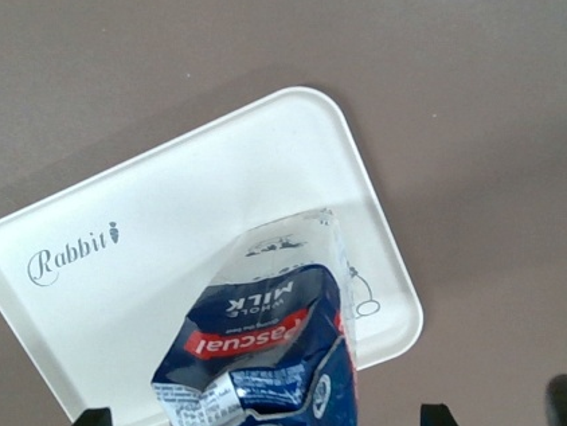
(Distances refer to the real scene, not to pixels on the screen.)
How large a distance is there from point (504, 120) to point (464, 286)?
4.93 inches

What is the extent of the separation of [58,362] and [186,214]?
0.167m

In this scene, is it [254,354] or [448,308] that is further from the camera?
[448,308]

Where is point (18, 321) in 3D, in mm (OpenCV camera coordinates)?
(-206, 85, 408)

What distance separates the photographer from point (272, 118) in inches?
14.09

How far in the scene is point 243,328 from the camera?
23.2cm

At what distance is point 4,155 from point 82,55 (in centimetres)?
9.6

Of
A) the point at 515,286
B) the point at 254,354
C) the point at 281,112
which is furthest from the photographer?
the point at 515,286

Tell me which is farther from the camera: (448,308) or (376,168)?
(448,308)

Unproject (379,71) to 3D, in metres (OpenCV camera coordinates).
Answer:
(0.065, -0.095, 0.351)

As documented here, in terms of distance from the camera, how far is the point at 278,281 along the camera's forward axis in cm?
26.3

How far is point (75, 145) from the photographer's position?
38.0cm

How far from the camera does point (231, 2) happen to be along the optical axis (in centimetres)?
34.7

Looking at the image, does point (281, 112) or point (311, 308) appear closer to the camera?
point (311, 308)

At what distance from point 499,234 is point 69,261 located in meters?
0.321

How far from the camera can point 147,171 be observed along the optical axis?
1.232 feet

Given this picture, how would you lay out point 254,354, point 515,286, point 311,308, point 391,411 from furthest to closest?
1. point 391,411
2. point 515,286
3. point 311,308
4. point 254,354

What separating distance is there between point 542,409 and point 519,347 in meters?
0.061

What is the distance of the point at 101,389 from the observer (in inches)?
16.75

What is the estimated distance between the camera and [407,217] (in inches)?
14.79

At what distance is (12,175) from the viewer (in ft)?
1.278

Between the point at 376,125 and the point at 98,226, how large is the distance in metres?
0.215

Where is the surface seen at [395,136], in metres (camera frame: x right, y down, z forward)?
(0.078, -0.053, 0.362)
